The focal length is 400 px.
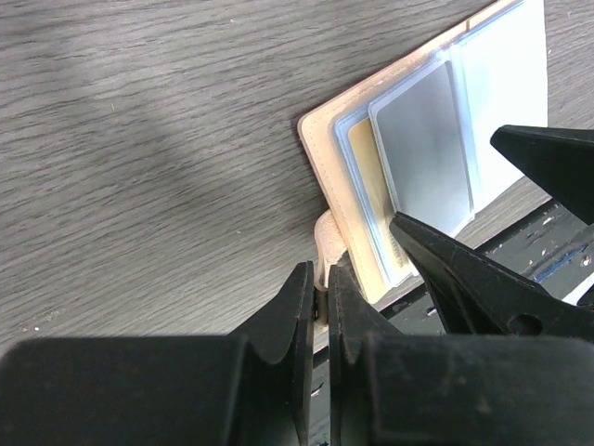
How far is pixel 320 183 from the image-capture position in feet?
0.545

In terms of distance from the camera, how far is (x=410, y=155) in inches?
7.06

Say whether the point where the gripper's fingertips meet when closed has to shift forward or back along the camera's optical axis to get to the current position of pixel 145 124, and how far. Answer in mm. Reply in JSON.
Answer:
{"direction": "back", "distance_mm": 18}

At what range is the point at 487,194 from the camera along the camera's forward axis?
8.75 inches

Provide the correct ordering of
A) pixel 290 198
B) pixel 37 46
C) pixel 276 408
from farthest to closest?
pixel 290 198 → pixel 37 46 → pixel 276 408

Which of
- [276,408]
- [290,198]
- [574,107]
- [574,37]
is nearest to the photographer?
[276,408]

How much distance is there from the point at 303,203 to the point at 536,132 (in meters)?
0.107

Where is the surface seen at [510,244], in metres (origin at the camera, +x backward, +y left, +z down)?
(-0.272, -0.151, 0.015)

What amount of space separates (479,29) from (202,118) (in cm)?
14.0

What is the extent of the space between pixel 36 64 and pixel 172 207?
0.182 feet

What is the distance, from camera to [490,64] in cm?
19.3

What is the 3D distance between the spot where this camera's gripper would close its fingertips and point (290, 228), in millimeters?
30

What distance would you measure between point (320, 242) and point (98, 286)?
85 mm

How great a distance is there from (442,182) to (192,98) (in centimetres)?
12.5

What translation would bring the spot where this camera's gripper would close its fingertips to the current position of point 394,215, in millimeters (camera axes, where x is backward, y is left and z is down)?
(-26, -36, -22)

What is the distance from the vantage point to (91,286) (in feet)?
0.456

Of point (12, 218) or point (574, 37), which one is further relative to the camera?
point (574, 37)

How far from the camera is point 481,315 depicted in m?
0.132

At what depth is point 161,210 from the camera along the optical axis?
0.142m

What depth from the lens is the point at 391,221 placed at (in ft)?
0.566

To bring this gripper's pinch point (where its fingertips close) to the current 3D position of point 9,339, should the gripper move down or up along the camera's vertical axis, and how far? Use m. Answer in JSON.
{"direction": "down", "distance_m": 0.018}

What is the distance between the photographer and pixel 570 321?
0.334 feet

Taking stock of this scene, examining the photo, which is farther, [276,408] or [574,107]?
[574,107]

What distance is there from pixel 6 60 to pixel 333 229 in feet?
0.399

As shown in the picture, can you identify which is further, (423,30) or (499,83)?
(499,83)

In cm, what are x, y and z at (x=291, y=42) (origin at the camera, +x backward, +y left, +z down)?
(-14.5, 0.2, -6.5)

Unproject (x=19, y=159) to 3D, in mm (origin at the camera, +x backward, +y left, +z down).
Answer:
(-118, 78, -18)
